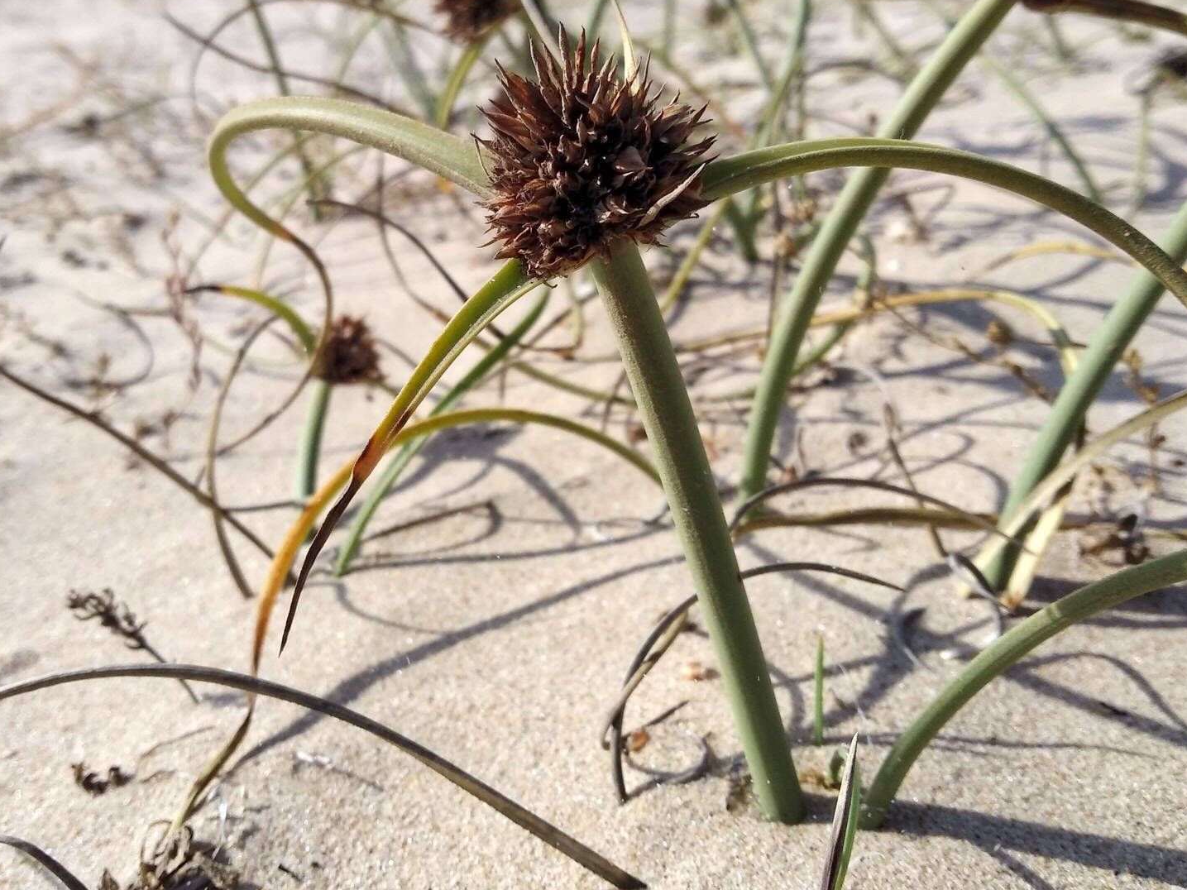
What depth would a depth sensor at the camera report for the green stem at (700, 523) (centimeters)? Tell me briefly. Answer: Around 16.5 centimeters.
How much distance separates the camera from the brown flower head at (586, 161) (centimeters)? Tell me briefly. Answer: I'd say 13.4 centimeters.
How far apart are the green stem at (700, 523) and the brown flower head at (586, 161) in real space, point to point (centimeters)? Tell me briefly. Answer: They're about 5.7 centimeters apart.
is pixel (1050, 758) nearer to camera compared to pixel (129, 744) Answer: yes
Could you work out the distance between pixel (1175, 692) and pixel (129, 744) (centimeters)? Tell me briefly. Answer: Roughly 20.5 centimeters.
